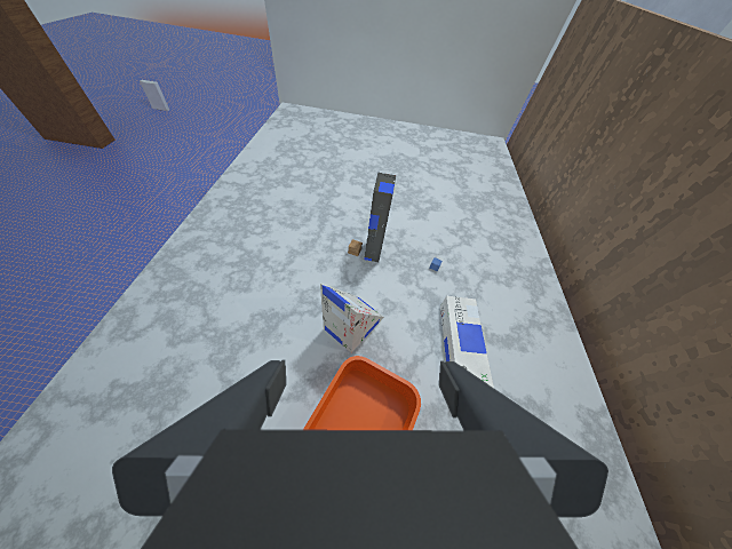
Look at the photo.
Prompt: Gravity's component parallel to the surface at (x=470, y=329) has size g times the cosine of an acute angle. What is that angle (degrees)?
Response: approximately 90°

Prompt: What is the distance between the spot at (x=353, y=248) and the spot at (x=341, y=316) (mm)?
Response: approximately 242 mm

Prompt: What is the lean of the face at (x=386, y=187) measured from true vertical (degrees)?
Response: approximately 89°

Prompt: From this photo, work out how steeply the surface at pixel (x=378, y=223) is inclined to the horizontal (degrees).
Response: approximately 90°

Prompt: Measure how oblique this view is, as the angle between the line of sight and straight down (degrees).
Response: approximately 37°

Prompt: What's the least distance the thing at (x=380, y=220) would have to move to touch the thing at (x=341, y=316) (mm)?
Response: approximately 105 mm

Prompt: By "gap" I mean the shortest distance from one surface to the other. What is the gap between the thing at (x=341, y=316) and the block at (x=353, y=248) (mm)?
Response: approximately 113 mm

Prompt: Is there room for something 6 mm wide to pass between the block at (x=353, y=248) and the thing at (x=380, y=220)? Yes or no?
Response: yes

